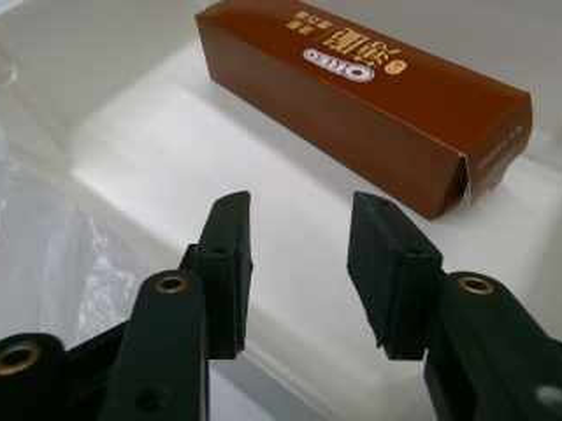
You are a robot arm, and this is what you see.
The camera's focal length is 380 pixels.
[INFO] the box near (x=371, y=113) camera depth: 179 mm
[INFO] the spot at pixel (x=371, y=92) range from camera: 182 mm
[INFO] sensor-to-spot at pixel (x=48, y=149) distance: 221 mm
